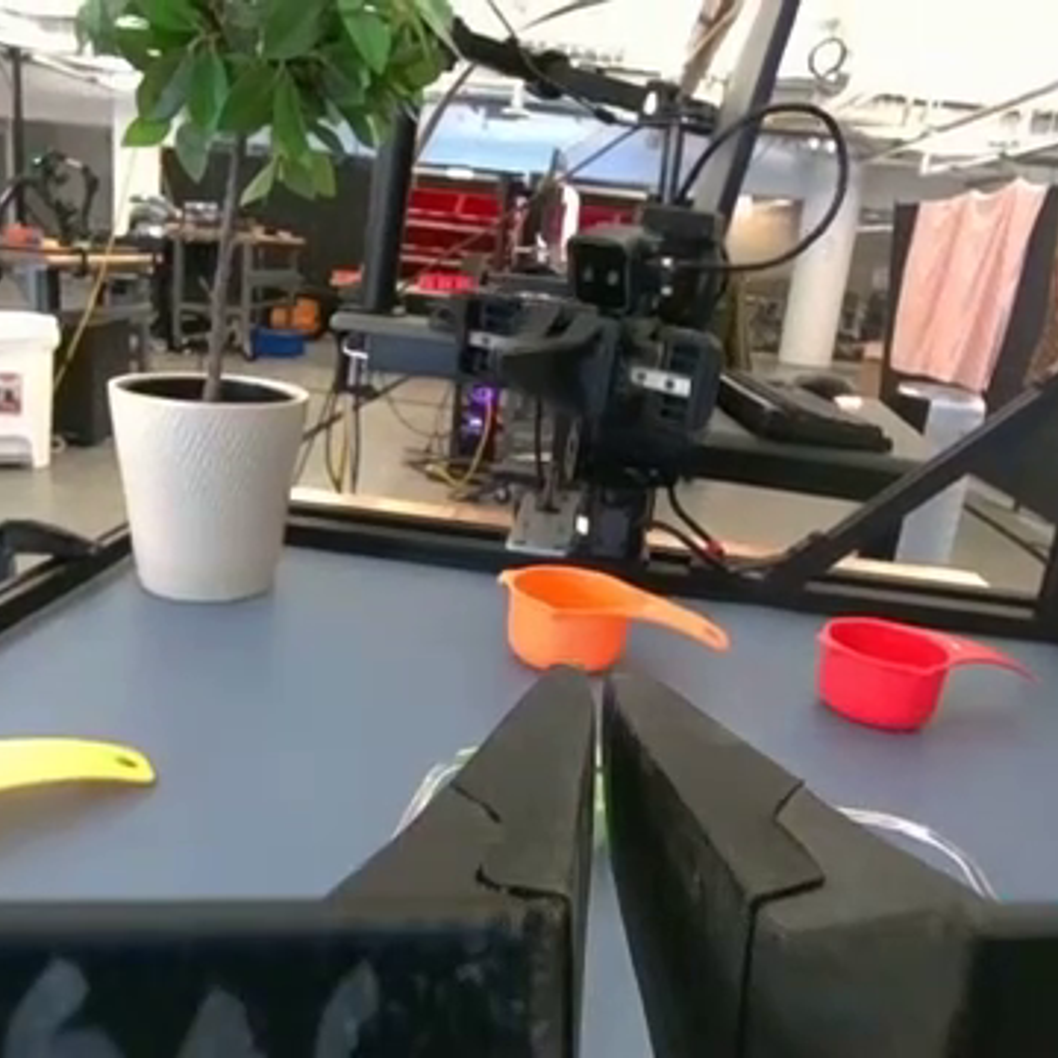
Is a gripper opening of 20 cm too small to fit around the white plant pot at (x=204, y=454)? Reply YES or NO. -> NO
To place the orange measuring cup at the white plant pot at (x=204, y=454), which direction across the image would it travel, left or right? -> left
